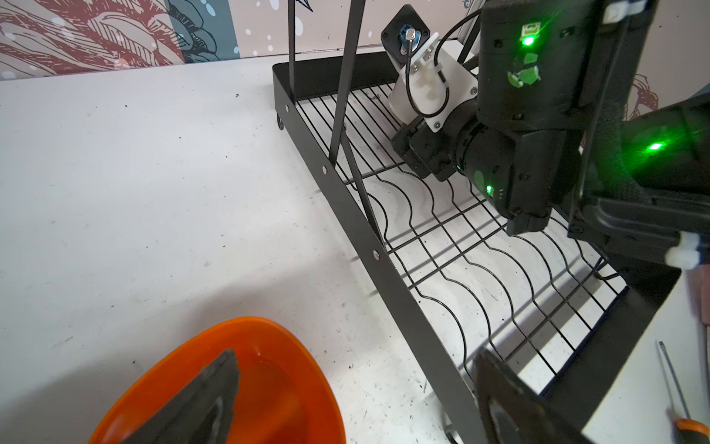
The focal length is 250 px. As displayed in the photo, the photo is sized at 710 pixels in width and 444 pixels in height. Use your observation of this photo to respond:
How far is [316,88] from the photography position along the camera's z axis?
364mm

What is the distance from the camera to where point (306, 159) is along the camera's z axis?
12.04 inches

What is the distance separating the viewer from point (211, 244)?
0.809ft

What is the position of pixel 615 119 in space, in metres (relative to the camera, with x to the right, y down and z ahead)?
(0.133, -0.046, 0.126)

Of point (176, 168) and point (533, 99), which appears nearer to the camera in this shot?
point (533, 99)

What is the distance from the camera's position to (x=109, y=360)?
7.39 inches

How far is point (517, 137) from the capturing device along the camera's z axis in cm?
15.2

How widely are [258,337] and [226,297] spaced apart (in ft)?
0.236

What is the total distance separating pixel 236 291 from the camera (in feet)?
0.750

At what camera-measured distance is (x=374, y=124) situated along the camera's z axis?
0.383 m

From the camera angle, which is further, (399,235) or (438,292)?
(399,235)

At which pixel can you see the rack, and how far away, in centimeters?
[383,269], 21.4 centimeters

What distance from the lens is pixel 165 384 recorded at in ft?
0.463

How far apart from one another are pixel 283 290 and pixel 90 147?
0.882 ft

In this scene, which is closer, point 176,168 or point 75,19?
point 176,168

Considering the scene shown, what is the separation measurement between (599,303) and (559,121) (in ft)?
0.803

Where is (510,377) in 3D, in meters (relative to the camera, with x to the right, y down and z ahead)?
(0.047, 0.045, 0.075)

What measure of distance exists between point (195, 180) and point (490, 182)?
294 millimetres

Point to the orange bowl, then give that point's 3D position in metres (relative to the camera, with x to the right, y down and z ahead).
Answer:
(276, 369), at (-0.063, 0.116, 0.203)
